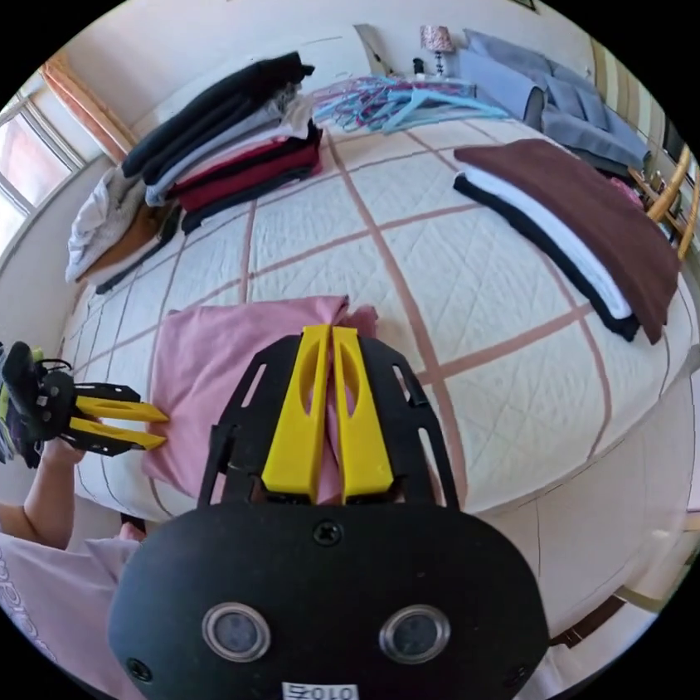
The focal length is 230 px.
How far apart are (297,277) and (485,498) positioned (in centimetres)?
27.2

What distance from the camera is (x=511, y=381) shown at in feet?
0.508

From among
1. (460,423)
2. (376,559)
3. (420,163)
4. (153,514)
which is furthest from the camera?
(420,163)

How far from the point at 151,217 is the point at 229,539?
56.6 cm

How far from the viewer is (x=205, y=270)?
0.282 meters

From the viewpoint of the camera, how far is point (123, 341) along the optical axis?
0.931 ft

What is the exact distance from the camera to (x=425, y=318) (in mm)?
186

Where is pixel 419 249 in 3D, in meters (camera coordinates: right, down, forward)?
(0.069, -0.099, 0.214)

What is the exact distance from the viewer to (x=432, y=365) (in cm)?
17.2

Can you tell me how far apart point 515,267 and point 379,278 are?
135 mm

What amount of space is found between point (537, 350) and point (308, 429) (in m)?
0.190

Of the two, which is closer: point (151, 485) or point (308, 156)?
point (151, 485)

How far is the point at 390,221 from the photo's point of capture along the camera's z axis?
0.238 m

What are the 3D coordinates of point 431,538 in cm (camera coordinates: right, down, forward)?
(2.0, 4.4, 4.2)

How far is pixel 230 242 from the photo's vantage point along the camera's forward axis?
0.966 feet

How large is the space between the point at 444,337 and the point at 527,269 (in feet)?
0.383

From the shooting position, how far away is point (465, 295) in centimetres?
18.6

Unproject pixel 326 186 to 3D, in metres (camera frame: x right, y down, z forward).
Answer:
(-0.031, -0.244, 0.299)

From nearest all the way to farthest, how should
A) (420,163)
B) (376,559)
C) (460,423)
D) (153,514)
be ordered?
(376,559)
(460,423)
(153,514)
(420,163)

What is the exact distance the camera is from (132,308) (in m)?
0.315

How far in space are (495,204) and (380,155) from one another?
22.2 cm

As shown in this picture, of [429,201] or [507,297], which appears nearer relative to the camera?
[507,297]

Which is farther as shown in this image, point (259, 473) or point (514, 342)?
point (514, 342)
